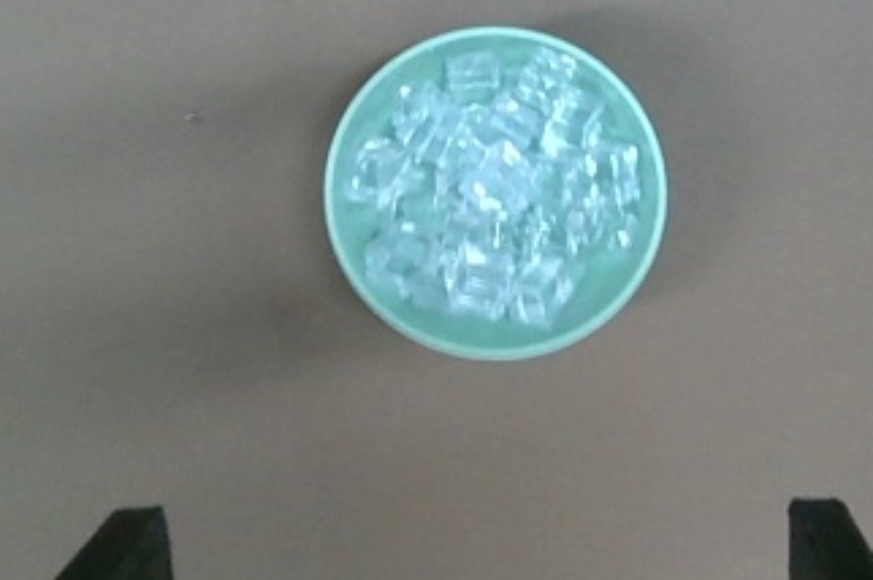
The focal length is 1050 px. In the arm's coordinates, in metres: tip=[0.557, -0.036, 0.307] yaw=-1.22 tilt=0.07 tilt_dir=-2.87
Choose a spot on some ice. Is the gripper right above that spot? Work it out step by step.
Ice: pixel (494, 196)
Spot straight below the gripper: (521, 166)
Gap right in the image: about -0.011 m
Gap up in the image: about -0.012 m
Image right, in the arm's axes = (cos(yaw), sin(yaw)) = (cos(-1.22), sin(-1.22)) = (0.344, -0.939)
Image up, in the arm's axes = (-sin(yaw), cos(yaw)) = (0.939, 0.344)
Move = gap right * image right + gap up * image up = -0.011 * (0.344, -0.939) + (-0.012) * (0.939, 0.344) = (-0.015, 0.006) m
Goal = tip + move = (0.557, -0.036) + (-0.015, 0.006) = (0.542, -0.030) m
Distance to move = sqrt((-0.015)^2 + 0.006^2) = 0.016 m
Lined up (within 0.02 m)? 0.016 < 0.02, so yes
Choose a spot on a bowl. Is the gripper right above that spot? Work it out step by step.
Bowl: pixel (348, 196)
Spot straight below the gripper: (521, 166)
Gap right in the image: about -0.070 m
Gap up in the image: about -0.011 m
Image right, in the arm's axes = (cos(yaw), sin(yaw)) = (cos(-1.22), sin(-1.22)) = (0.344, -0.939)
Image up, in the arm's axes = (-sin(yaw), cos(yaw)) = (0.939, 0.344)
Move = gap right * image right + gap up * image up = -0.070 * (0.344, -0.939) + (-0.011) * (0.939, 0.344) = (-0.034, 0.062) m
Goal = tip + move = (0.557, -0.036) + (-0.034, 0.062) = (0.523, 0.026) m
Distance to move = sqrt((-0.034)^2 + 0.062^2) = 0.071 m
Lined up (within 0.02 m)? 0.071 >= 0.02, so no
